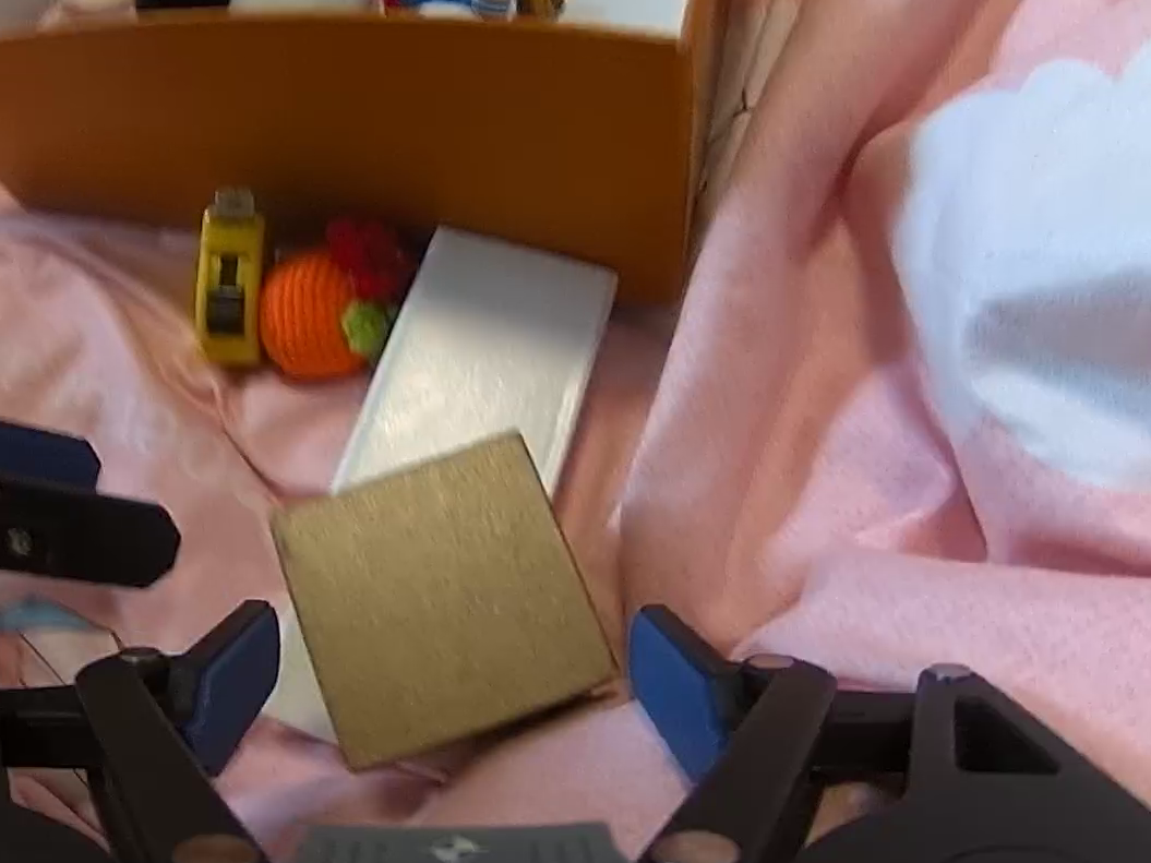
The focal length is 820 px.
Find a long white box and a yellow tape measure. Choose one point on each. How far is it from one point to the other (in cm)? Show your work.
Long white box: at (493, 356), depth ≈ 23.4 cm
Yellow tape measure: at (230, 285), depth ≈ 25.1 cm
Gap across the image ≈ 8.6 cm
Depth gap = 25.1 − 23.4 = 1.7 cm
Distance = √(gap across the image² + depth gap²) = √(8.6² + 1.7²) = 8.8 cm
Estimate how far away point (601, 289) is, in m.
0.238
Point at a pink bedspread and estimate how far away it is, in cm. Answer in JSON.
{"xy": [1017, 454], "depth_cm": 12.9}
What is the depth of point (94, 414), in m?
0.266
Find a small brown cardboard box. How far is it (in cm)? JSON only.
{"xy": [450, 607], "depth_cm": 15.0}
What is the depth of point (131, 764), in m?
0.069
